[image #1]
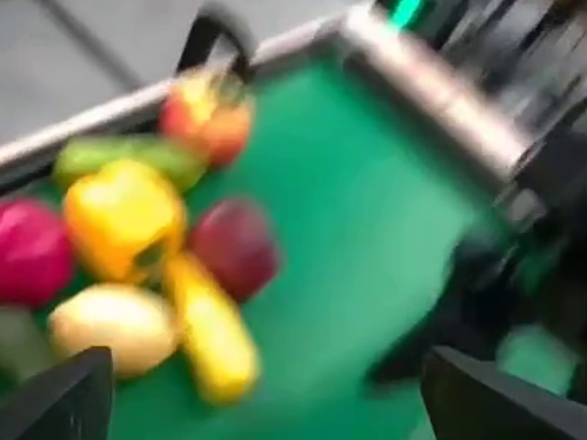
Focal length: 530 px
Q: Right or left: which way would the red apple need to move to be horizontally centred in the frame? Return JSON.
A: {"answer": "right"}
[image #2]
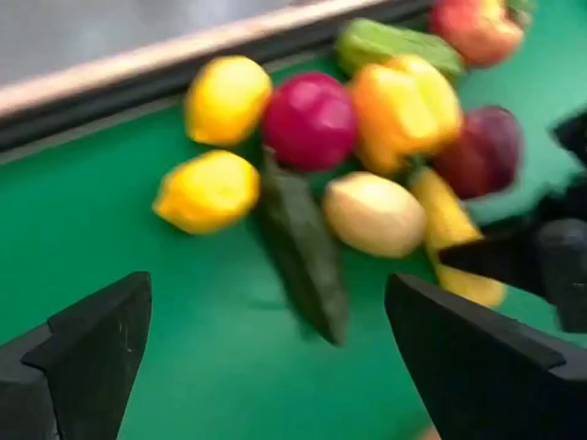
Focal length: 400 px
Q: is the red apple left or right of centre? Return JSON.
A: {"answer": "right"}
